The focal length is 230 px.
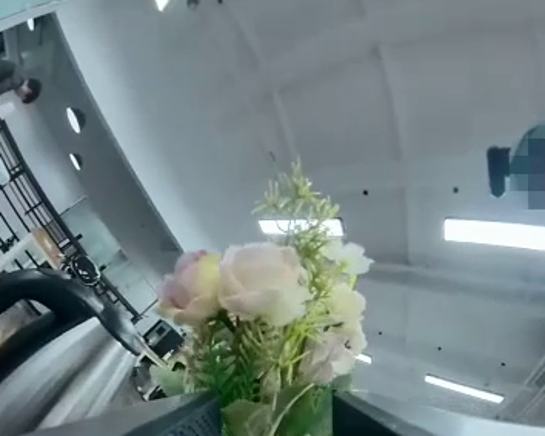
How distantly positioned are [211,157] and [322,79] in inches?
78.19

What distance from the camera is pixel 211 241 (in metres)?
3.813

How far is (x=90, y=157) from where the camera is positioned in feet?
14.074

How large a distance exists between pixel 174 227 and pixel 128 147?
4.324 ft

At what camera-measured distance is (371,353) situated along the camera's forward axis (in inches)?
149.95

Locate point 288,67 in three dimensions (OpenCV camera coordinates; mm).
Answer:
(182, -1839, 2738)

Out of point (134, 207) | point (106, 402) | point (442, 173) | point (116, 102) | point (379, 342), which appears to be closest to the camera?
point (106, 402)

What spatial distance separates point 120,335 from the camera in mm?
203

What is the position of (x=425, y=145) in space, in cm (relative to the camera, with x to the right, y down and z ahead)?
(153.7, -81.3, 218.9)

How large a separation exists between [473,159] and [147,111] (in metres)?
3.985

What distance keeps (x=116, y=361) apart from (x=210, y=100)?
3899mm

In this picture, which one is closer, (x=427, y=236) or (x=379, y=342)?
(x=427, y=236)

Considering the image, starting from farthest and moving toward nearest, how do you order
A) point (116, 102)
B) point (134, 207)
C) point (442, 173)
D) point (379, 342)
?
1. point (134, 207)
2. point (379, 342)
3. point (116, 102)
4. point (442, 173)

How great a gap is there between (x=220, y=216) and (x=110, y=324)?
3.766 metres

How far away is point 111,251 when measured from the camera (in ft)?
18.414

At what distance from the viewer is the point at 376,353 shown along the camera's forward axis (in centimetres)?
372.7

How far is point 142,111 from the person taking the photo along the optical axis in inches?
122.45

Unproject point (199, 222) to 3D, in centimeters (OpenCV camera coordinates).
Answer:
(-116.2, 4.7, 368.1)

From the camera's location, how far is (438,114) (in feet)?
6.543

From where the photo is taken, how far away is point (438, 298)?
8.569 ft

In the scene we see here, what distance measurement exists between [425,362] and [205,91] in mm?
5691

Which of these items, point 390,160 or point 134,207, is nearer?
point 390,160

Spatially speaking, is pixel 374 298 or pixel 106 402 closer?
pixel 106 402
